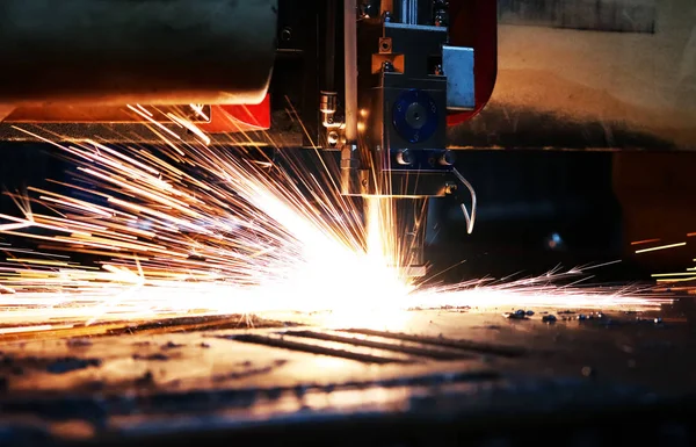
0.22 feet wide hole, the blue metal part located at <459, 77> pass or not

Yep

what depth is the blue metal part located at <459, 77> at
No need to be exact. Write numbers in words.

Five feet

